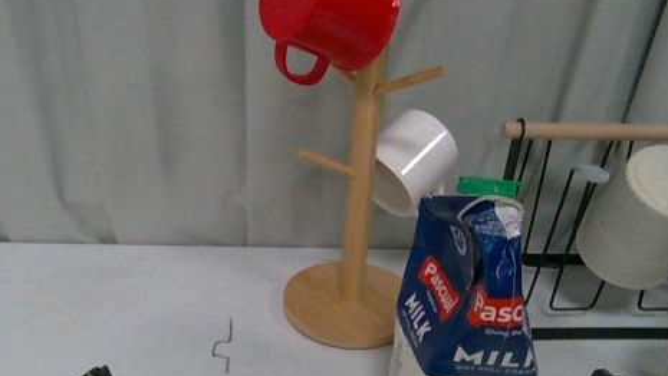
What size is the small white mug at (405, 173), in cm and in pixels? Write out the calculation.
Actual size ≈ 8.9 cm
Edges: (390, 211), (431, 115)
Size in the image = sqrt((431 - 390)^2 + (211 - 115)^2) = 104 px
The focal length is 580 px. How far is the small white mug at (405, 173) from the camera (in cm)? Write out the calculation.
Distance = focal length * actual size / size in the image = 580 * 8.9 / 104 = 49.6 cm
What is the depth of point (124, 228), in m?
0.61
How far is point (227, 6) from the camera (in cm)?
47.4
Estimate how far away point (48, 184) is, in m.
0.57
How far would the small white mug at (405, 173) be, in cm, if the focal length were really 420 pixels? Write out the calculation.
Distance = focal length * actual size / size in the image = 420 * 8.9 / 104 = 35.9 cm
